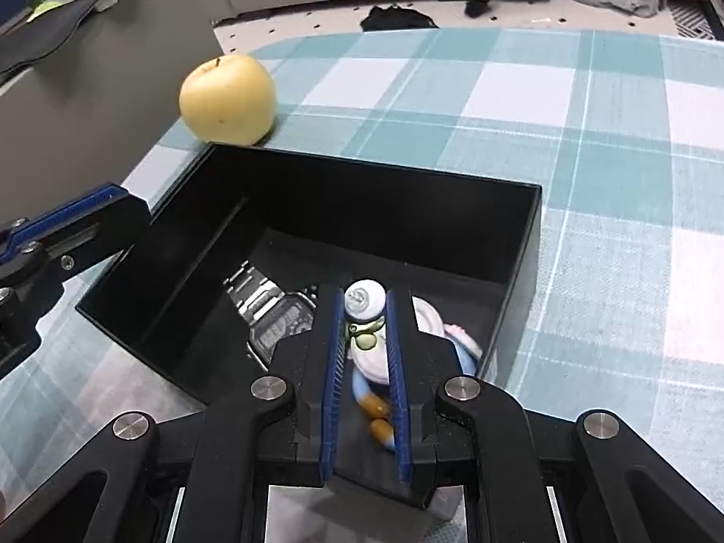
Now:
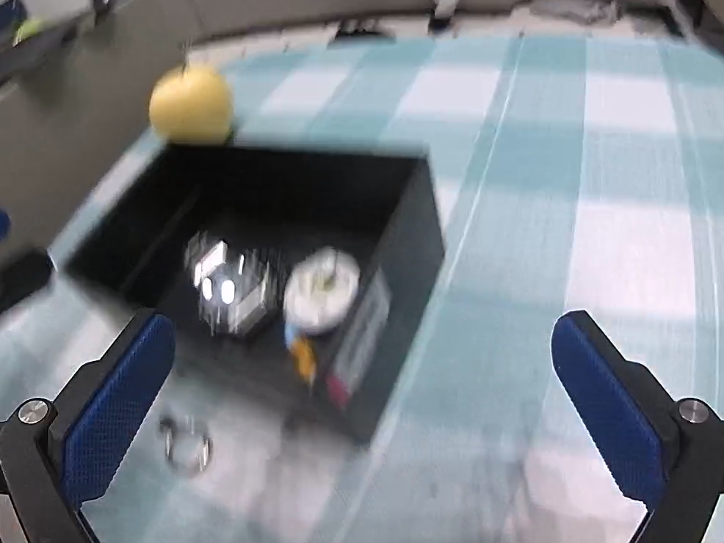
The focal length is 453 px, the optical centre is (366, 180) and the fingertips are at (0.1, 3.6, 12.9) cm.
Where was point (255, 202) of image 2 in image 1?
[312, 222]
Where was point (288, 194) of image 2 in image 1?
[356, 218]
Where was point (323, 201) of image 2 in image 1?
[399, 230]
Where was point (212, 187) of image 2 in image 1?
[261, 202]
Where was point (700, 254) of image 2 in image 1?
out of view
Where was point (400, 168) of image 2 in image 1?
[516, 200]
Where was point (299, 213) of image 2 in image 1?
[367, 239]
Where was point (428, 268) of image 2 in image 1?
[522, 317]
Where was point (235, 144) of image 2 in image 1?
[278, 145]
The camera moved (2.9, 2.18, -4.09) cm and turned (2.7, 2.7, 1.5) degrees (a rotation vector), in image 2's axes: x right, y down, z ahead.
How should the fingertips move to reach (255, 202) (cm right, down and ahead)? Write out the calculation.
In image 1: (312, 222)
Lens distortion: small
With the camera's turn undone = (312, 222) rotated by (-2.7, -2.7, -1.5) degrees = (291, 246)
Parallax in y = 246 - 202 = 44 px
Pixels from centre = 246 - 180 = 66 px
Depth = (focal length · move down - pixels from centre · move ahead) / parallax = (453 · 2.18 - 66 · (-4.09)) / 44 = (987.54 - (-269.94)) / 44 = 1257.48 / 44 = 28.6 cm
Right of the camera ≈ -7.2 cm
Down from the camera ≈ 1.4 cm
From the fingertips = (right, down, depth) - fingertips = (-7.2, 1.4, 28.6) - (0.1, 3.6, 12.9) = (-7.3, -2.2, 15.7) cm
Between the fingers? no
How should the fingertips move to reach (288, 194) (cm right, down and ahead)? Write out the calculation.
In image 1: (356, 218)
Lens distortion: small
With the camera's turn undone = (356, 218) rotated by (-2.7, -2.7, -1.5) degrees = (336, 240)
Parallax in x = 336 - 288 = 48 px
Pixels from centre = 336 - 366 = -30 px
Depth = (focal length · move right - pixels from centre · move ahead) / parallax = (453 · 2.9 - (-30) · (-4.09)) / 48 = (1313.7 - 122.7) / 48 = 1191 / 48 = 24.8 cm
Right of the camera = (x - centre x) · depth / focal length = (288 - 366) · 24.8 / 453 = -4.3 cm
Down from the camera = (y - centre y) · depth / focal length = (194 - 180) · 24.8 / 453 = 0.8 cm
From the fingertips = (right, down, depth) - fingertips = (-4.3, 0.8, 24.8) - (0.1, 3.6, 12.9) = (-4.4, -2.8, 11.9) cm
Between the fingers? no
